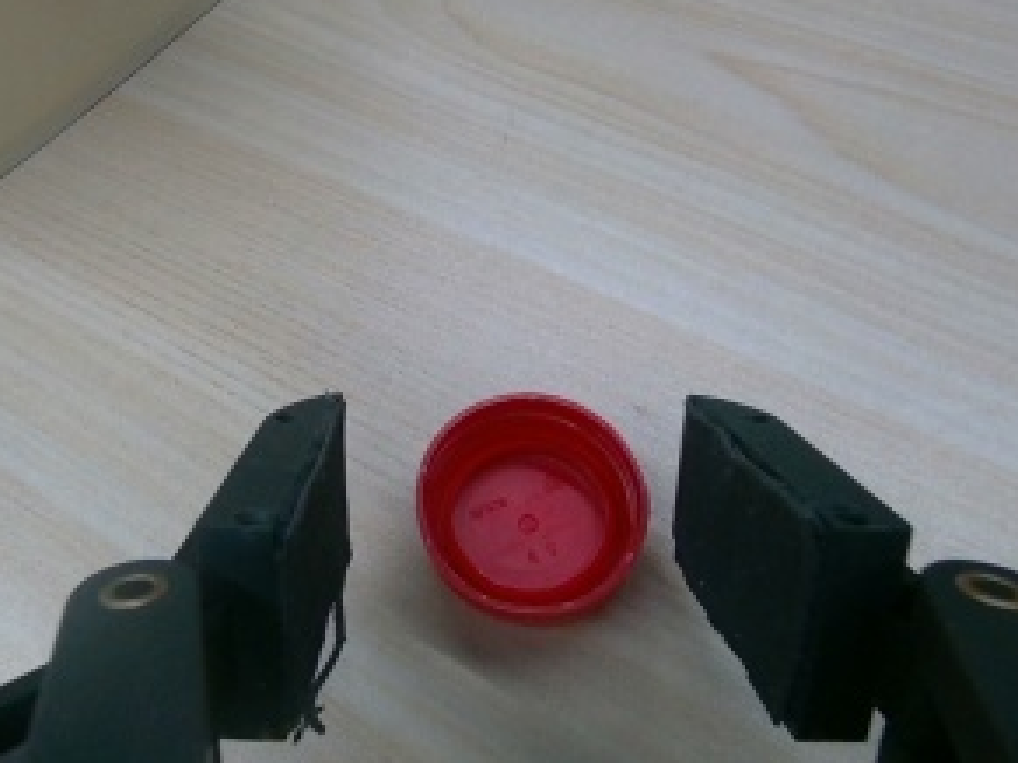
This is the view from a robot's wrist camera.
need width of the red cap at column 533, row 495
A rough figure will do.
I'd say 3 centimeters.
